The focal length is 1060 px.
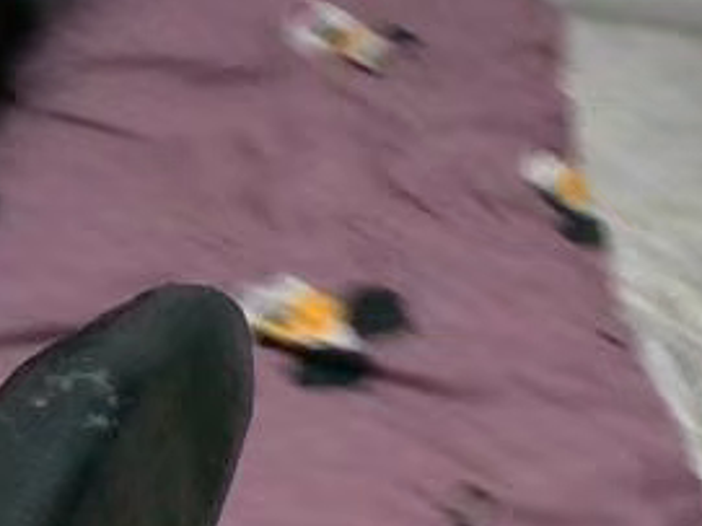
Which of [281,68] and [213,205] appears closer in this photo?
[213,205]

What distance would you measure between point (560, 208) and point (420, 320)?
0.198m

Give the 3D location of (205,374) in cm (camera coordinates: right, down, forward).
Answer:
(-1.2, 0.9, 9.3)

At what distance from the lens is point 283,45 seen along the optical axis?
102.3 centimetres

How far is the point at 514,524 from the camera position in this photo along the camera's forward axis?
56.0 cm

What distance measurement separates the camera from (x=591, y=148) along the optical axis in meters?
0.999

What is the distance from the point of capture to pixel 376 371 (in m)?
0.662

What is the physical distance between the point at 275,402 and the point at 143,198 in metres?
0.243

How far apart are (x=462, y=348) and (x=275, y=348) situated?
4.68 inches

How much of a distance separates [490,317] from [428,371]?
0.259 ft

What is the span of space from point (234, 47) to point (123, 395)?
37.60 inches

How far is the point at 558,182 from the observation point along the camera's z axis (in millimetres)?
853

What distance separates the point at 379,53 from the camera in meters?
1.049

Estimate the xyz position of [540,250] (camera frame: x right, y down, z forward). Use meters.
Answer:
(0.145, -0.010, 0.798)

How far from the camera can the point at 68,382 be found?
7.7 centimetres

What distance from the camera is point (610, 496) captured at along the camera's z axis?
577 mm

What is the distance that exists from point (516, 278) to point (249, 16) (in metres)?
0.431

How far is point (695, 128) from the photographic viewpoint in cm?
106.8

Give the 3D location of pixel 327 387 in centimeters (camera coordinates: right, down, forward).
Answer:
(-1.3, 7.5, 65.0)
